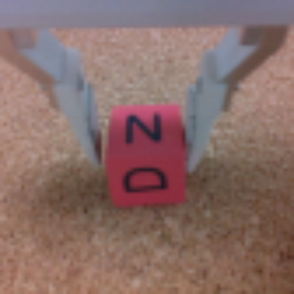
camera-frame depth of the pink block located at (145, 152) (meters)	0.166
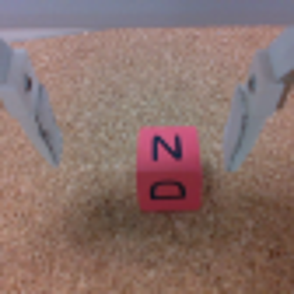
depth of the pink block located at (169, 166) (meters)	0.195
